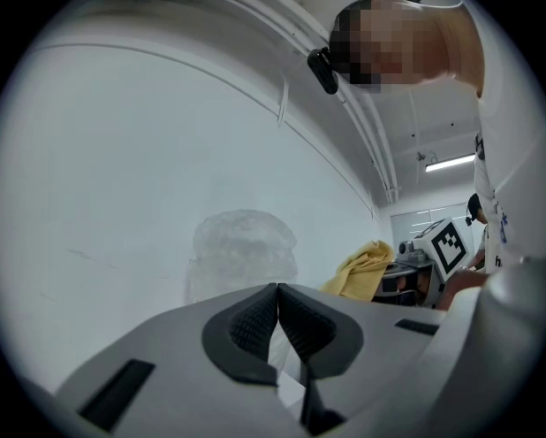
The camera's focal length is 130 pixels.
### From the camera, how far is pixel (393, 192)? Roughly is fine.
Around 235 centimeters.

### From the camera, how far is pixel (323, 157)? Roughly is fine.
Around 108 centimeters.

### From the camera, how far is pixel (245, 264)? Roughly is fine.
Around 20 centimeters.

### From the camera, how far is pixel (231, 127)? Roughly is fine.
Around 52 centimeters.

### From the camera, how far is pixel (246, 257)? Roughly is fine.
Around 21 centimeters.

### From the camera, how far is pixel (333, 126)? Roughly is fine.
Around 142 centimeters.

